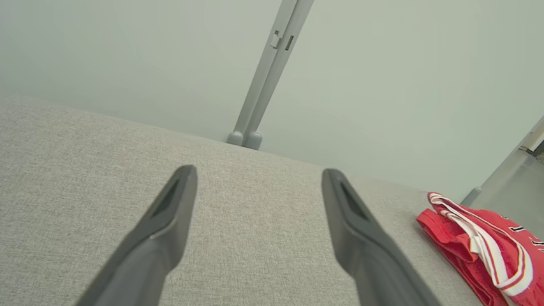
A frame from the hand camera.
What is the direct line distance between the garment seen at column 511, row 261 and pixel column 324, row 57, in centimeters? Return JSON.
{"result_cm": 54.4}
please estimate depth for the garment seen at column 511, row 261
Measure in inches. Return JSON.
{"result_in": 15.0}
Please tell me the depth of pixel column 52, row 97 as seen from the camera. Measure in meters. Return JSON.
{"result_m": 0.622}
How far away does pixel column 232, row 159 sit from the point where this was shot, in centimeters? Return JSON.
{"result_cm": 42.3}
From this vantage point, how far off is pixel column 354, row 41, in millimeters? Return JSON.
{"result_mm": 755}
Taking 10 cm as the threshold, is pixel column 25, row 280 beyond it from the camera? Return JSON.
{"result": true}
